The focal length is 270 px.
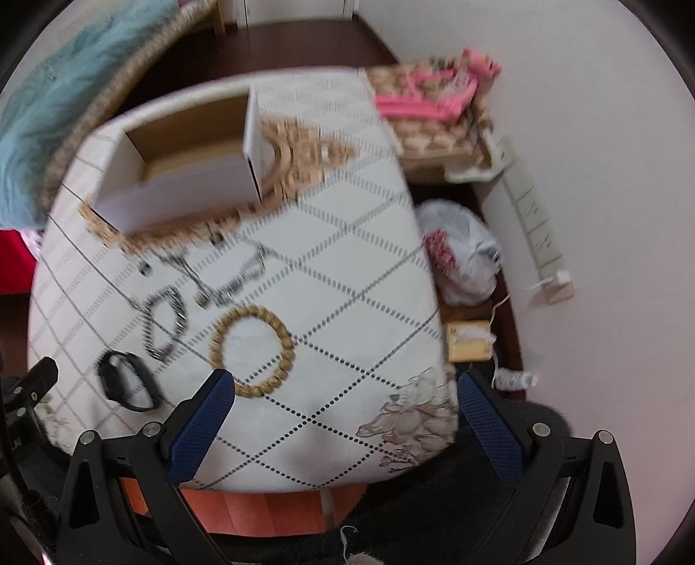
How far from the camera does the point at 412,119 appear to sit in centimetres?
61.8

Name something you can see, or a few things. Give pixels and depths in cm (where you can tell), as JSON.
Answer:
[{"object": "power strip", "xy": [534, 222], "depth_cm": 51.4}, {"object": "black band watch", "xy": [126, 383]}, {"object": "plastic bag", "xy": [465, 257], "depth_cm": 56.7}, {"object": "silver chain bracelet", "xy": [163, 324]}, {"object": "open white cardboard box", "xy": [183, 174], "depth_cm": 18.4}, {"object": "gold beaded bracelet", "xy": [252, 350]}]

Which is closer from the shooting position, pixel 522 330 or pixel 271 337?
pixel 271 337

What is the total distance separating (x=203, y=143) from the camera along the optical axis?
10.58 inches

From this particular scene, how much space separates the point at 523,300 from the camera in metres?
0.60

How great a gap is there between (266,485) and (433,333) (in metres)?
0.21

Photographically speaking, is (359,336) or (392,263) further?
(392,263)

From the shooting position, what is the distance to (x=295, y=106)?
300mm

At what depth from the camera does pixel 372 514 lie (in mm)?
172

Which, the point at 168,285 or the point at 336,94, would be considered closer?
the point at 168,285

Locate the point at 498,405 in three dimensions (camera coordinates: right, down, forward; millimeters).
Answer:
(54, 39, 78)

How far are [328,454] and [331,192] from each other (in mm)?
251

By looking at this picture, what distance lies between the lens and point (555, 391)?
1.576 feet

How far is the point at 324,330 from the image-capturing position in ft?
0.75

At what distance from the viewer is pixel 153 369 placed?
20.0 cm

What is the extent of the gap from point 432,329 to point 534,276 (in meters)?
0.51

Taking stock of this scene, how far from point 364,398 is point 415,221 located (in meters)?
0.18

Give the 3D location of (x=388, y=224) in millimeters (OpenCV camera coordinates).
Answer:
(43, -71, 260)
